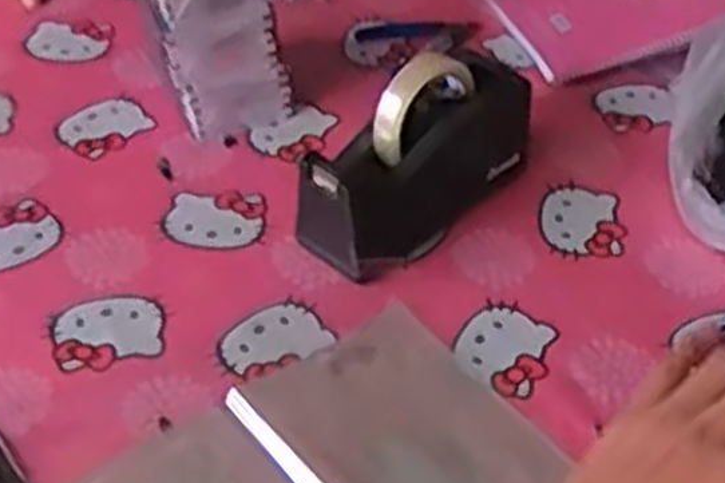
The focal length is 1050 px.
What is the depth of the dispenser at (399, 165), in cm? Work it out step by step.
Edge pixels: (313, 255), (513, 69)
Real span ~ 21.4 cm
Span in the image = sqrt((513 - 313)**2 + (255 - 69)**2) = 273 px
Depth = focal length * real span / span in the image = 1050 * 21.4 / 273 = 82.3 cm
